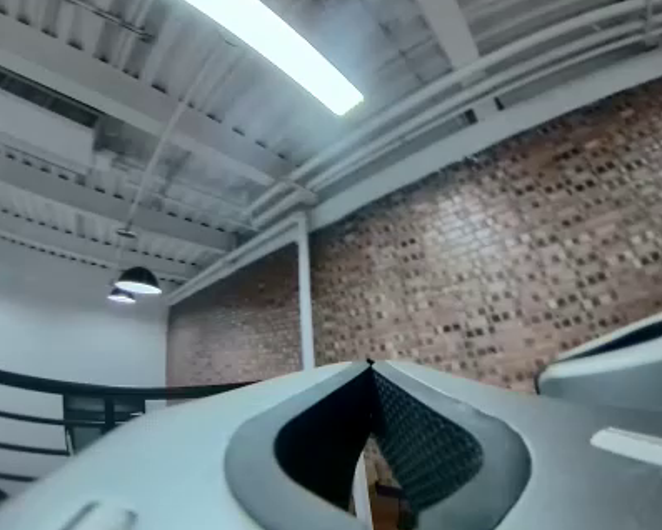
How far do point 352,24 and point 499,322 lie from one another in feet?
6.76

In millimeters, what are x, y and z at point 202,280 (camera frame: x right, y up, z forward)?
(-1985, -262, 3800)

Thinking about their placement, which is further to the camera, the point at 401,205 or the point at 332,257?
the point at 332,257

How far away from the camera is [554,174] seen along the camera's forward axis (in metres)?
1.16

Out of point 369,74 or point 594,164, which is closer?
point 594,164

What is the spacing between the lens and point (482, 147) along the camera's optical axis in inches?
59.86

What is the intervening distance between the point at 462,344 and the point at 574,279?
0.78 m

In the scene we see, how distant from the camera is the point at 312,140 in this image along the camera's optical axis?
205.5 cm

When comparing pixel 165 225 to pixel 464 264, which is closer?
pixel 464 264

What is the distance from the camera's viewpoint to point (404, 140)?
177.3cm

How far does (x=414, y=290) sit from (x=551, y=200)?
1.10 m

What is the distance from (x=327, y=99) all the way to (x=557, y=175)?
1517 mm

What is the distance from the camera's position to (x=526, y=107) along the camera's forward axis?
51.77 inches

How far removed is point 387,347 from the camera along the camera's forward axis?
5.724 ft

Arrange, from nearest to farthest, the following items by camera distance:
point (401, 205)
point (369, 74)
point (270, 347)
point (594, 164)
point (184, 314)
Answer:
point (594, 164)
point (369, 74)
point (401, 205)
point (270, 347)
point (184, 314)

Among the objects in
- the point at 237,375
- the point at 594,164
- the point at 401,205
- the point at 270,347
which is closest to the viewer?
the point at 594,164

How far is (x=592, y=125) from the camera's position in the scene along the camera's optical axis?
98.4cm

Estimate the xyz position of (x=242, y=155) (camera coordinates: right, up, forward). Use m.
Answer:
(-0.752, 0.887, 1.960)

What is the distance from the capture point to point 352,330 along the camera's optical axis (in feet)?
6.50

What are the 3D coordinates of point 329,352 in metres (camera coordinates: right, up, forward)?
(-0.024, -0.736, 2.090)

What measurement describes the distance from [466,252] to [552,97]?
140.0 cm

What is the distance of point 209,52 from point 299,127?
884 mm

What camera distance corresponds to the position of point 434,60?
133.5 centimetres
